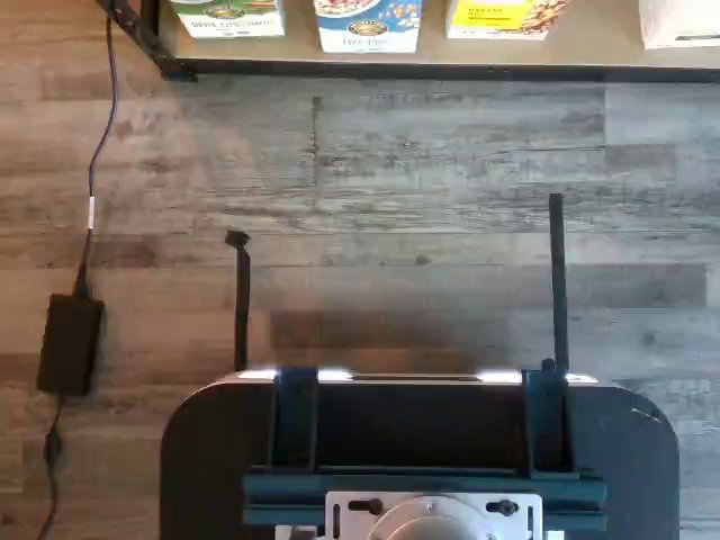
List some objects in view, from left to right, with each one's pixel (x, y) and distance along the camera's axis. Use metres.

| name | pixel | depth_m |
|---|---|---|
| black power adapter | [72, 327] | 0.987 |
| blue cereal box | [345, 26] | 0.828 |

